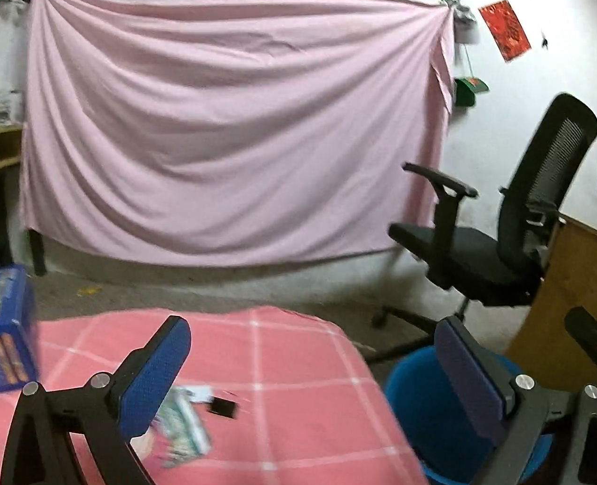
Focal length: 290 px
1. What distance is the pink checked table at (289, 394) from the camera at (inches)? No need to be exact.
approximately 10 inches
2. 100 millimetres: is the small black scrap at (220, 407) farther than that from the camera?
yes
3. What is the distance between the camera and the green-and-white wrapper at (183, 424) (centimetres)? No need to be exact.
approximately 18 centimetres
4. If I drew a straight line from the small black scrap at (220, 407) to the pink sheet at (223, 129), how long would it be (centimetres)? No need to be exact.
approximately 88 centimetres
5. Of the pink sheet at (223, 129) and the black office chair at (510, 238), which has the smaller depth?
the black office chair
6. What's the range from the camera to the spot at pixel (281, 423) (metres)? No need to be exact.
approximately 0.22 metres
